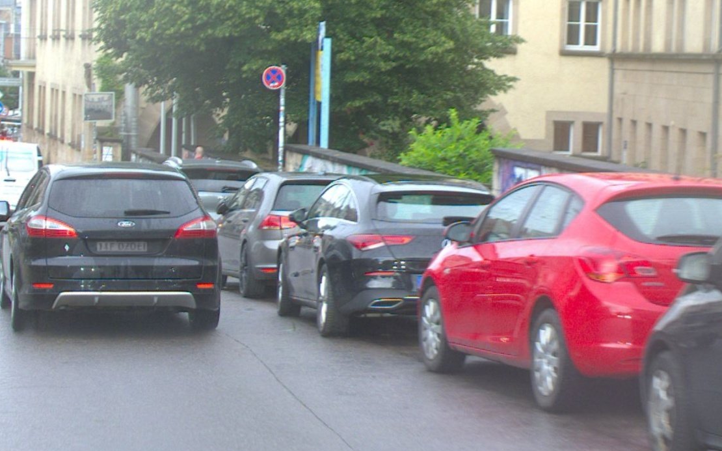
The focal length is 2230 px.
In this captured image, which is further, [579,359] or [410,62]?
[410,62]

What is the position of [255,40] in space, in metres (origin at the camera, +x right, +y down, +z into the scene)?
(-2.20, -3.83, 46.41)

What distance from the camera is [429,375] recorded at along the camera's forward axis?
1619 centimetres

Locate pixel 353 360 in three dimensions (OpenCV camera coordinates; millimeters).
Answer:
(-56, 1028, 17131)

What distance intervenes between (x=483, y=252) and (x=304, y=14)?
3027 centimetres

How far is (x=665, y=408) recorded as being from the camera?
36.4 ft

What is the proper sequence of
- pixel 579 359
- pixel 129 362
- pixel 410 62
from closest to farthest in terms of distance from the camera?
pixel 579 359, pixel 129 362, pixel 410 62

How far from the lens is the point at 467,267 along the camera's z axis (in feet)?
51.9

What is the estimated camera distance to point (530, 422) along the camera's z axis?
13.4 meters

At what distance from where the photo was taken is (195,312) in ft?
60.7

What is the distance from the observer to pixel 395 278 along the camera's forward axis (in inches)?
720

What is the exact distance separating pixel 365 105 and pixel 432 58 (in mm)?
1876

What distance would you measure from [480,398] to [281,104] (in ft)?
109

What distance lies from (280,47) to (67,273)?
27.4 m

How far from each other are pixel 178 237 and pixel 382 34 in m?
29.0

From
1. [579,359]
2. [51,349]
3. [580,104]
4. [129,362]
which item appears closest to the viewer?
[579,359]

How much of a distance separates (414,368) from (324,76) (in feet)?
105

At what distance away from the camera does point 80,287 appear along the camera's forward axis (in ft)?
59.5

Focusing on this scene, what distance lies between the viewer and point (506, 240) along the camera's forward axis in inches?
610

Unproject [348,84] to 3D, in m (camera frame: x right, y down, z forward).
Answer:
(-0.24, -2.69, 42.88)

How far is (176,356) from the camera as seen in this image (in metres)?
17.9

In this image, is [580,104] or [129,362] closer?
[129,362]

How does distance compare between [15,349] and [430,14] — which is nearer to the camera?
[15,349]
